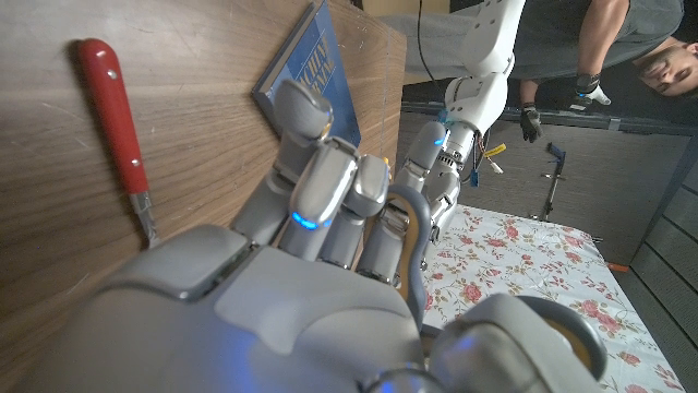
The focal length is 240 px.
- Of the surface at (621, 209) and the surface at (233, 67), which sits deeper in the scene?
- the surface at (621, 209)
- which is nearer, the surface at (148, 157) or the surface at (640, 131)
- the surface at (148, 157)
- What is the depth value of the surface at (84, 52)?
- 0.137 meters
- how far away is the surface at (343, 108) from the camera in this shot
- 0.415 meters
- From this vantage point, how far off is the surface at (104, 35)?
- 0.149 meters
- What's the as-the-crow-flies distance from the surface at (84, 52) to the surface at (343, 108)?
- 0.317 meters
